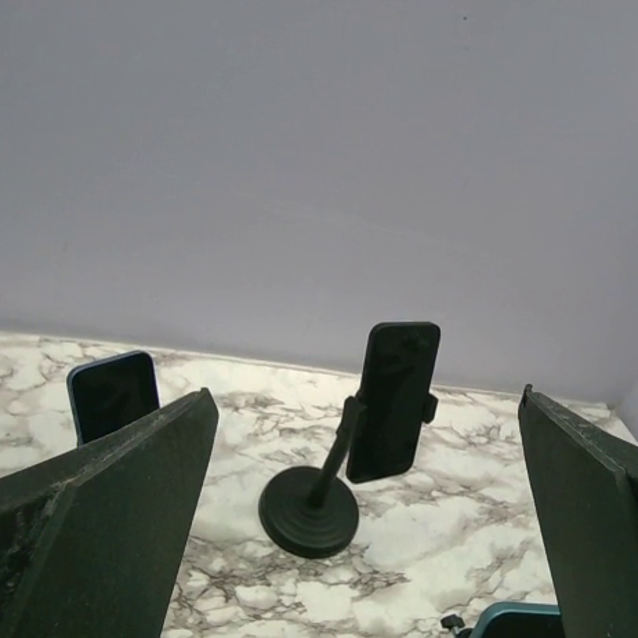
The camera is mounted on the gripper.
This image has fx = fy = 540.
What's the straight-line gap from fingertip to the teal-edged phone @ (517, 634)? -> 22.5 centimeters.
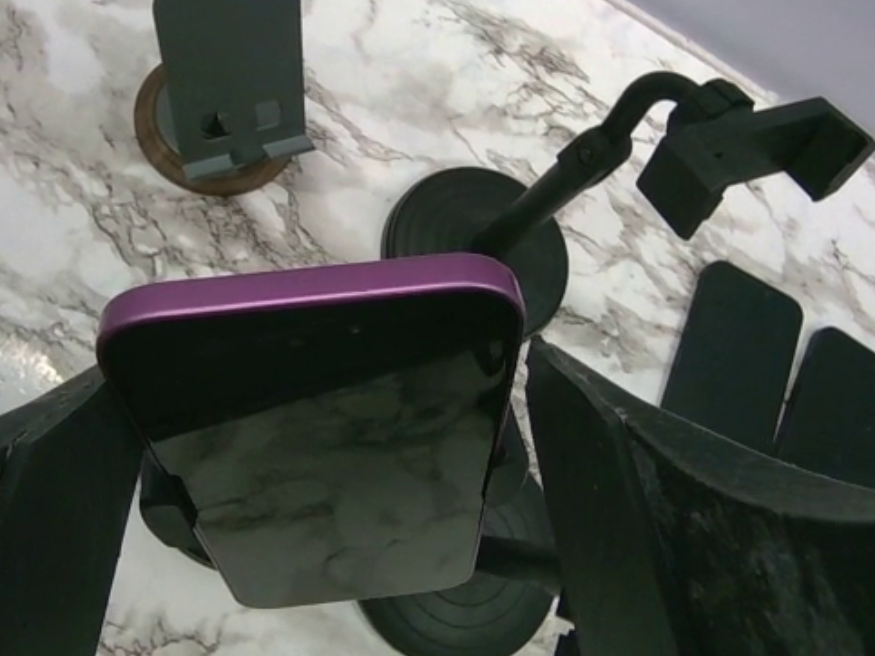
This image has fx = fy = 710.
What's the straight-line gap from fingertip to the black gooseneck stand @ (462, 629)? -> 25.7 centimeters.
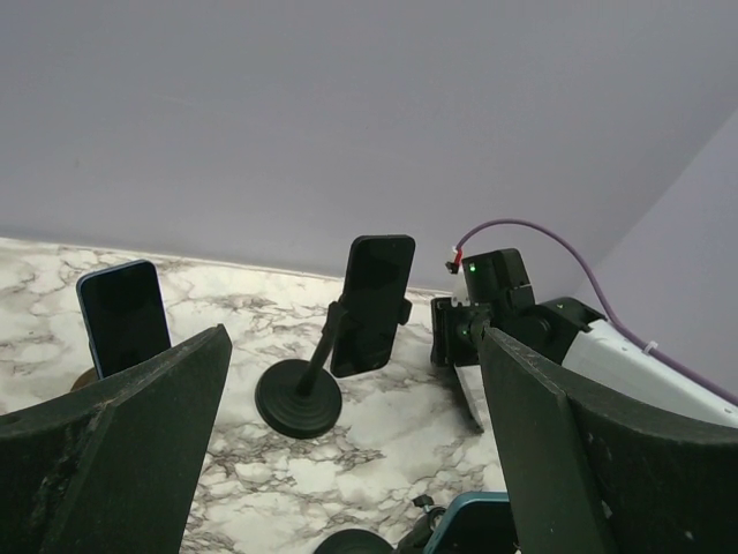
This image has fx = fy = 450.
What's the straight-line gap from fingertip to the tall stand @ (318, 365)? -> 39.7 centimeters.
